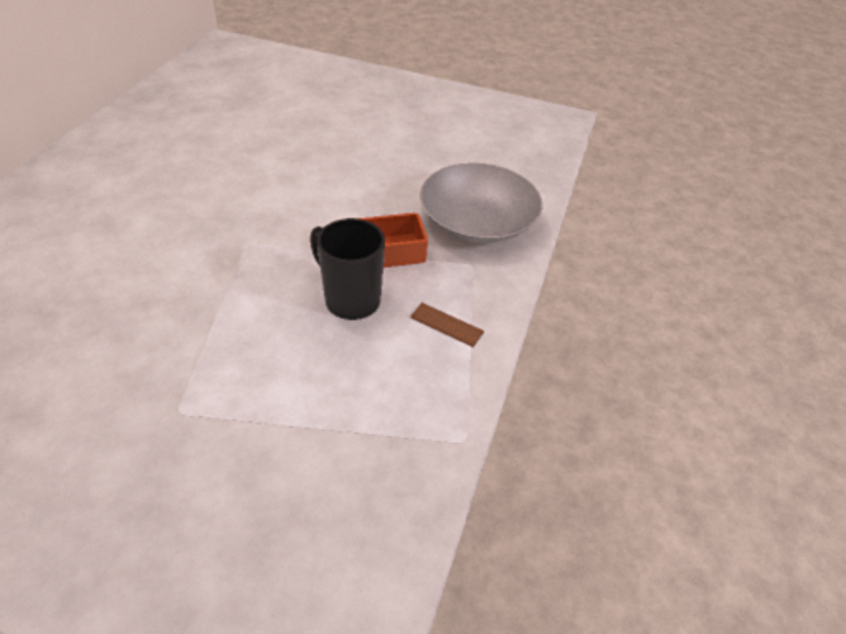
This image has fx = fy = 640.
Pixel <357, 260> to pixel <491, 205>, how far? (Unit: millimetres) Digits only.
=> 333
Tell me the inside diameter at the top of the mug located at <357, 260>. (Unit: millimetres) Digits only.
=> 74
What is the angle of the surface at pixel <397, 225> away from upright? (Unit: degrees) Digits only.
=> 1
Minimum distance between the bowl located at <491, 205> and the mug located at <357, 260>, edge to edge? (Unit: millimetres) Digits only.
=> 122
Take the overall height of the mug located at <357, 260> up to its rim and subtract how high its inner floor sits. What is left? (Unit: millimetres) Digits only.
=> 99
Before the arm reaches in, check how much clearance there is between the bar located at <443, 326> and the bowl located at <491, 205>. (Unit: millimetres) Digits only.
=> 118
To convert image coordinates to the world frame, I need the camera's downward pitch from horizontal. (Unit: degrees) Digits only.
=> 47
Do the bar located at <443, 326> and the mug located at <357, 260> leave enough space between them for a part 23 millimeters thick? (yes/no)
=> Yes
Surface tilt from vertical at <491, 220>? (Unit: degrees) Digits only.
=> 90
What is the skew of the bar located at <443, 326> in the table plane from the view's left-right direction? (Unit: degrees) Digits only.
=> 30
